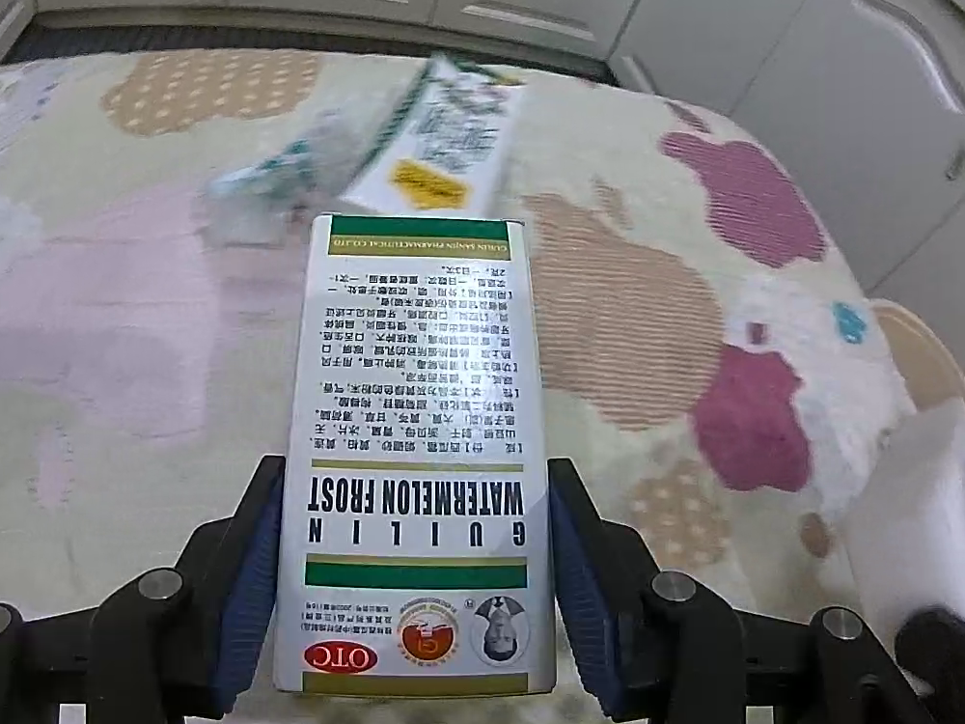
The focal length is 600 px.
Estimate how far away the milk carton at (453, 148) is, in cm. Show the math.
True size: about 4.8 cm
Opposite edges: (387, 125), (505, 167)
Size in the image = sqrt((505 - 387)^2 + (167 - 125)^2) = 125 px
Distance = focal length * true size / size in the image = 600 * 4.8 / 125 = 23.0 cm
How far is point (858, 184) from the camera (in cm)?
68.1
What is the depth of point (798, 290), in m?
0.293
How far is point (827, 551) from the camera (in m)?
0.204
